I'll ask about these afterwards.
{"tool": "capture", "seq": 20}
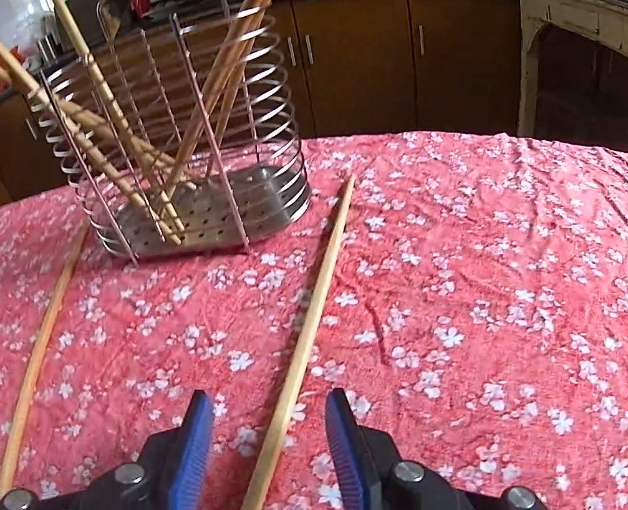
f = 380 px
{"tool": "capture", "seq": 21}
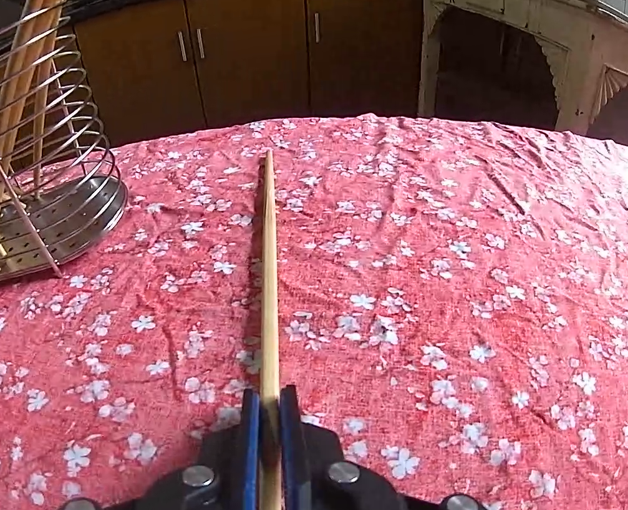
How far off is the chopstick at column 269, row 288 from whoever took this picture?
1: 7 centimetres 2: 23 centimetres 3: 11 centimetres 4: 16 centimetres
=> 4
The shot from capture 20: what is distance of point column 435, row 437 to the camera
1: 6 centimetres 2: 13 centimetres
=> 2
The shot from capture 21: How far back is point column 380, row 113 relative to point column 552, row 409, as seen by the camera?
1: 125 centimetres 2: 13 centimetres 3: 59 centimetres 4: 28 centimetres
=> 1
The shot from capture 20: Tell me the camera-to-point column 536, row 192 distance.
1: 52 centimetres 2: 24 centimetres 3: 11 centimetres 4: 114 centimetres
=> 2
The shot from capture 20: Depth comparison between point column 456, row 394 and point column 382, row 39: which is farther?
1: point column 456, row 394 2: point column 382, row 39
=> 2
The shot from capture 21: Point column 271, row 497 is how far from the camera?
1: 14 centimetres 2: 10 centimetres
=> 2
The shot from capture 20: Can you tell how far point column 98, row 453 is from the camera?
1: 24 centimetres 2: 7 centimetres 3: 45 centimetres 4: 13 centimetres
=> 4
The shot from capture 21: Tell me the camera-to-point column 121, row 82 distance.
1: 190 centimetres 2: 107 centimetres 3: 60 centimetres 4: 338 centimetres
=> 2
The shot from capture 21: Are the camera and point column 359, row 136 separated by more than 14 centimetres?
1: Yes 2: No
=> 1
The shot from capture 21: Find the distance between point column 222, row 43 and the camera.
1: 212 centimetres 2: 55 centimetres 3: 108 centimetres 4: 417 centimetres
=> 3
